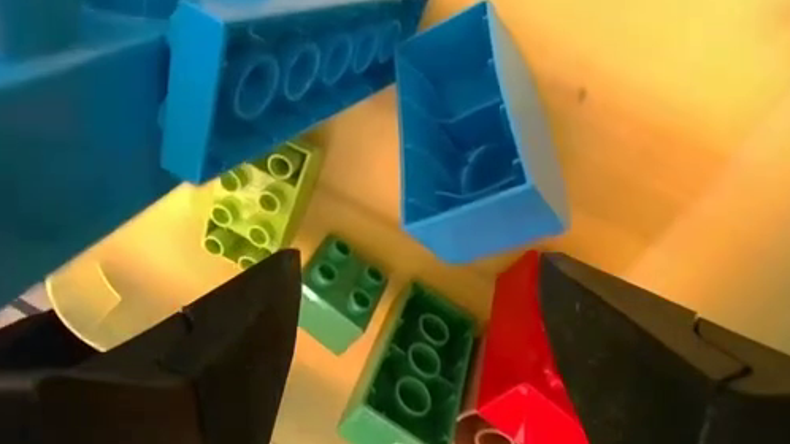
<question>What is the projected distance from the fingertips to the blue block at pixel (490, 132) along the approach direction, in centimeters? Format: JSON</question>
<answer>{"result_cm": 3.8}</answer>
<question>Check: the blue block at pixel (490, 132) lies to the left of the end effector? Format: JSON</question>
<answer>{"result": false}</answer>
